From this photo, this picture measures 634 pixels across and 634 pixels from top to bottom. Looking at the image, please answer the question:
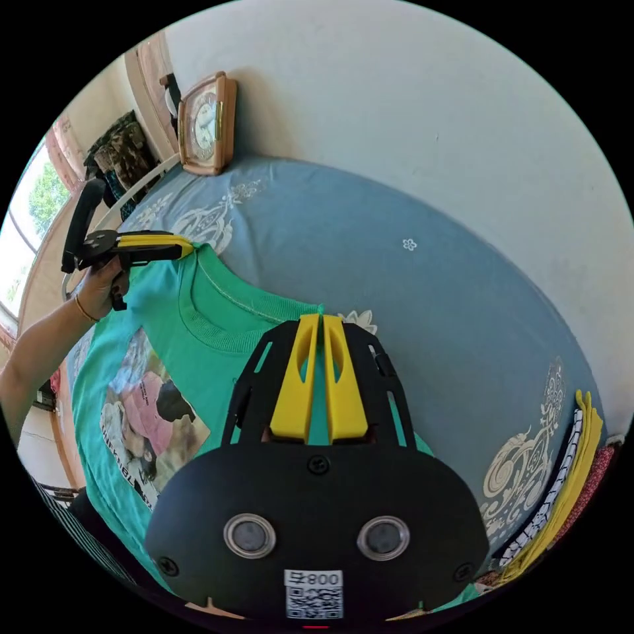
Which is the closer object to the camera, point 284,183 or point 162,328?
point 162,328

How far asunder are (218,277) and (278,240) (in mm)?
115

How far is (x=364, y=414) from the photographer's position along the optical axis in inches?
2.53

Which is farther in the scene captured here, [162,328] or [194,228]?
[194,228]

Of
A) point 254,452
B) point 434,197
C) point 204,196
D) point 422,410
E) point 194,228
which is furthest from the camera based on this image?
point 204,196

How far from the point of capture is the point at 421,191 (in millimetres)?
300

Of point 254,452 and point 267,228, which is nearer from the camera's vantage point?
point 254,452

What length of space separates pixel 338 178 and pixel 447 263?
0.993 ft

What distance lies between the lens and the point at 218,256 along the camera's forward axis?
0.292 metres

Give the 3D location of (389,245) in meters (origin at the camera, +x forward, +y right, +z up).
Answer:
(0.264, 0.110, 0.120)

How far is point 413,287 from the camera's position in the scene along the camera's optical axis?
0.235 m

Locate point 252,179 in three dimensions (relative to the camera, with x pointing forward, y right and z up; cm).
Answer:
(38.5, -17.7, 37.4)

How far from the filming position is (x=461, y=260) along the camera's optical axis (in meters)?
0.244

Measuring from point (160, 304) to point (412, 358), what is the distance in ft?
1.369

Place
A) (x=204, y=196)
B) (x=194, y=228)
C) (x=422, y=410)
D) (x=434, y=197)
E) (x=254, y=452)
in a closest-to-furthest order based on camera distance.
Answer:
(x=254, y=452) < (x=422, y=410) < (x=434, y=197) < (x=194, y=228) < (x=204, y=196)

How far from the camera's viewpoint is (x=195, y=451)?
17.5 cm

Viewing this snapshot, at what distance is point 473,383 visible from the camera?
0.182 metres

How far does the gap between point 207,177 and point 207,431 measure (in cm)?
72.1

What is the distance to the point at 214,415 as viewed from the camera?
0.192m

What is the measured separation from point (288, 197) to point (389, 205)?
0.204 meters

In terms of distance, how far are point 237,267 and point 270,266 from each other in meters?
0.059

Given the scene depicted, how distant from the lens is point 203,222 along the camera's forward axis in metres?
0.342

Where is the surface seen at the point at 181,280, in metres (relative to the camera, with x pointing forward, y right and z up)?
(0.273, -0.247, 0.075)
